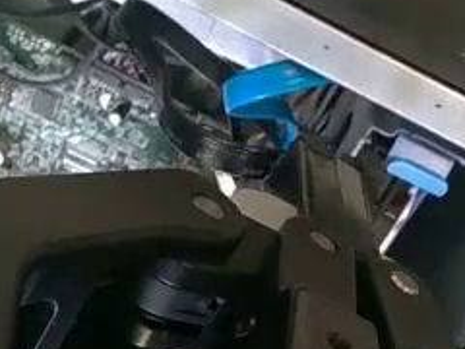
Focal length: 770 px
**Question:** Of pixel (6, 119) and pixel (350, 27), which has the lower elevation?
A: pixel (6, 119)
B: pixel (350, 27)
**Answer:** A

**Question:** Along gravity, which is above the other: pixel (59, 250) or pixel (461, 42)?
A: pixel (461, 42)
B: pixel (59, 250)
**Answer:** B

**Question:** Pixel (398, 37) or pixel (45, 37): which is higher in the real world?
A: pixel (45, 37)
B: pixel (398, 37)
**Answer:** B

